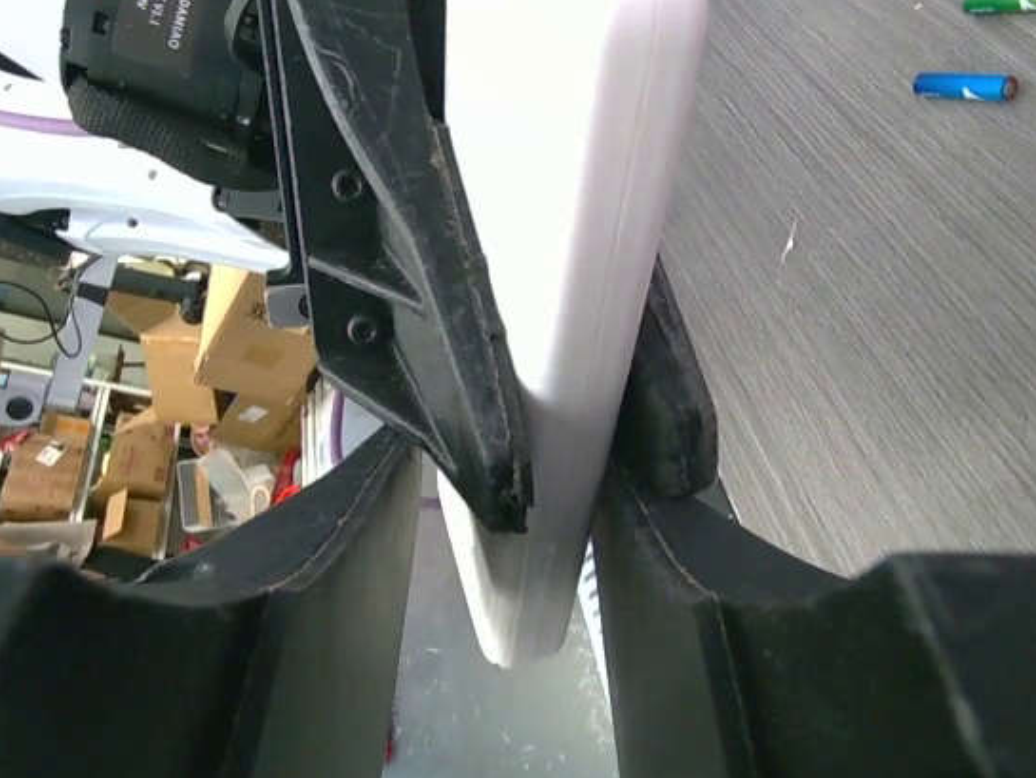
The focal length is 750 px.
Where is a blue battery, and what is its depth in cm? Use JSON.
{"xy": [951, 86], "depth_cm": 32.2}
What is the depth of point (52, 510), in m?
3.191
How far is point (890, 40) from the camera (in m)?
0.365
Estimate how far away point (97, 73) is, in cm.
21.2
